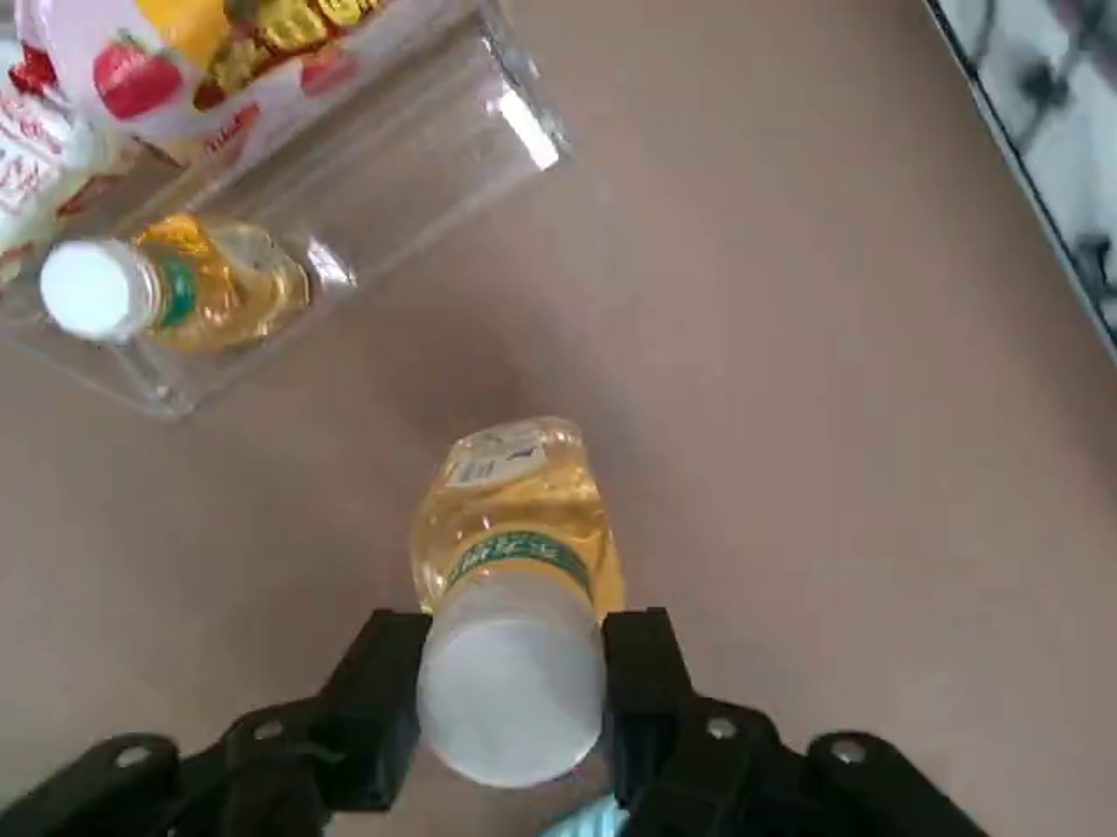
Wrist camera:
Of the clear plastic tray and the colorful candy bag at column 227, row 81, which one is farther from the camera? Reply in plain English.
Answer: The clear plastic tray sits farther back.
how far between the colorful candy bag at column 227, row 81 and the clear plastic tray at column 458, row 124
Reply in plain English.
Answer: Around 159 mm, point to point.
